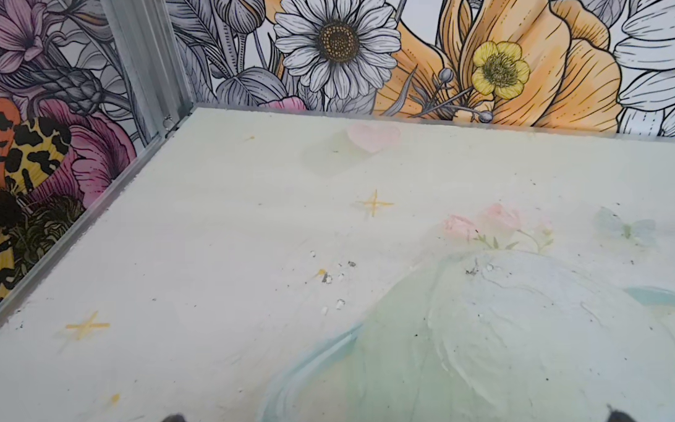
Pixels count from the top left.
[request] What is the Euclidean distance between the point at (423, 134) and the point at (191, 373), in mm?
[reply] approx. 279 mm
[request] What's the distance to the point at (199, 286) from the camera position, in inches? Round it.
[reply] approx. 12 in
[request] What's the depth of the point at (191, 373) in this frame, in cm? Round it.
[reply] approx. 25 cm
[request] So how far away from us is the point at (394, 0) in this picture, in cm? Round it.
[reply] approx. 39 cm
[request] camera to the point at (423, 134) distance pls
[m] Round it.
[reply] approx. 0.41 m
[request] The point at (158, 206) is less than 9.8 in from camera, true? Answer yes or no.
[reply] no
